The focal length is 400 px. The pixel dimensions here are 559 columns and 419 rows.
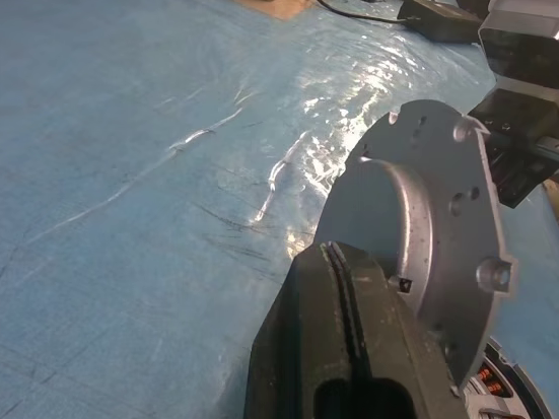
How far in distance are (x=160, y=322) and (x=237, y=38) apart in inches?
15.11

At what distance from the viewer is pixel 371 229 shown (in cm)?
11.1

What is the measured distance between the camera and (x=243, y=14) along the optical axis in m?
0.539

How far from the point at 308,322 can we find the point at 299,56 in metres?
0.456

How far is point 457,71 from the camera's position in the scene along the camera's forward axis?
2.026ft

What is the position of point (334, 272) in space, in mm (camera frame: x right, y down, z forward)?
(11, 12, 76)

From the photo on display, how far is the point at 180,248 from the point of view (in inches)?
8.09

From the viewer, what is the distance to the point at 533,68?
20.1cm

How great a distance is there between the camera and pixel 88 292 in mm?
172

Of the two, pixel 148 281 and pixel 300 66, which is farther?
pixel 300 66

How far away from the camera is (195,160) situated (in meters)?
0.266

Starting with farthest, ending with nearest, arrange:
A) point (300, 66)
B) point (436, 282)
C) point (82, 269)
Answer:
point (300, 66), point (82, 269), point (436, 282)

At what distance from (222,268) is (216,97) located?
18.9cm

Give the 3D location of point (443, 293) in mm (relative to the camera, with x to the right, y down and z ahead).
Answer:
(37, 19, 88)

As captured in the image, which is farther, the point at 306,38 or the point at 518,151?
the point at 306,38

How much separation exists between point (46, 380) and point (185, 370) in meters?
0.049

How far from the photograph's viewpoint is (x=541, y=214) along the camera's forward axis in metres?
0.350

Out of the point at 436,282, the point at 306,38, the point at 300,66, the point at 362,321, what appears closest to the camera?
the point at 362,321

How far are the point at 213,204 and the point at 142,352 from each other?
10.1 centimetres

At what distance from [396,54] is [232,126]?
389 millimetres

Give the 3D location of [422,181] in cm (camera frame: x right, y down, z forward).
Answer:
(3.8, -0.7, 10.5)

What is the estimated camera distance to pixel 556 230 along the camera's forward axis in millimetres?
337

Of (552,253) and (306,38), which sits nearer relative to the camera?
(552,253)
